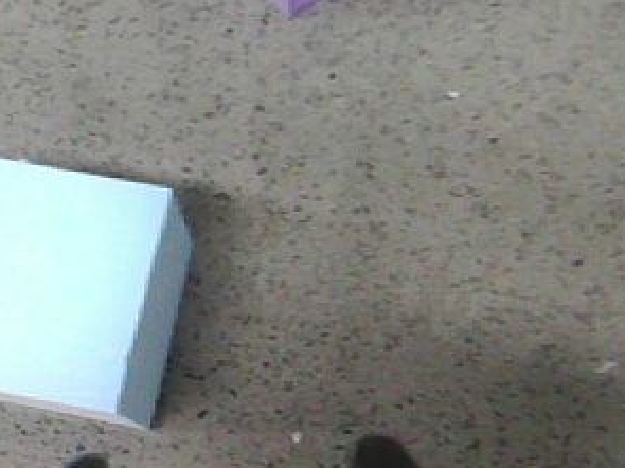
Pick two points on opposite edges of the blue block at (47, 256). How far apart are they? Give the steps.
Physical size: about 6.0 cm
Edge pixels: (18, 400), (66, 170)
Apparent size = sqrt((66 - 18)^2 + (400 - 170)^2) = 235 px
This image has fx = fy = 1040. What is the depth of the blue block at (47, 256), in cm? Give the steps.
Depth = focal length * physical size / apparent size = 1040 * 6.0 / 235 = 26.6 cm
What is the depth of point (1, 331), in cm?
26.2
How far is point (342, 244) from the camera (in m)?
0.324
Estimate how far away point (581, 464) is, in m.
0.304
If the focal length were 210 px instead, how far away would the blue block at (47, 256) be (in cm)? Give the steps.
Depth = focal length * physical size / apparent size = 210 * 6.0 / 235 = 5.4 cm
